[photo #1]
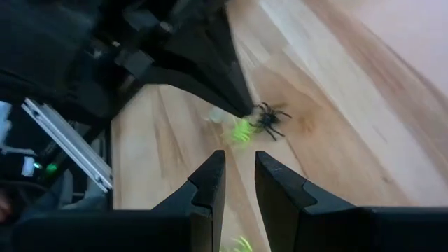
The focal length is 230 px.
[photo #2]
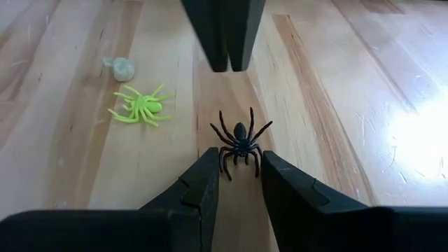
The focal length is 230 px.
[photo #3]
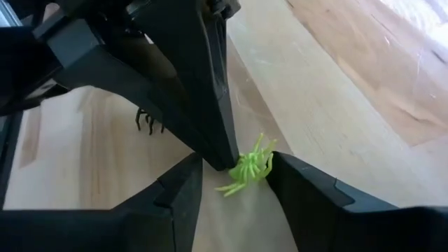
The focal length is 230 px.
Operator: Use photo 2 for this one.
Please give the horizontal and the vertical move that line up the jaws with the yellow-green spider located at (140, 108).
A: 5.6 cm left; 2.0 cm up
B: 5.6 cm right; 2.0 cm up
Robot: A: 5.6 cm left; 2.0 cm up
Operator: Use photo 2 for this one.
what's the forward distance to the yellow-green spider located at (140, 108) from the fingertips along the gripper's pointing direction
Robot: 2.4 cm
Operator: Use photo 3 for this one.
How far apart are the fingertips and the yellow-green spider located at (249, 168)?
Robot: 1.0 cm
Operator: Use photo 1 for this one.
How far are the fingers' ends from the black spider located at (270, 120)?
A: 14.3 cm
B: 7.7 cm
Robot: B: 7.7 cm
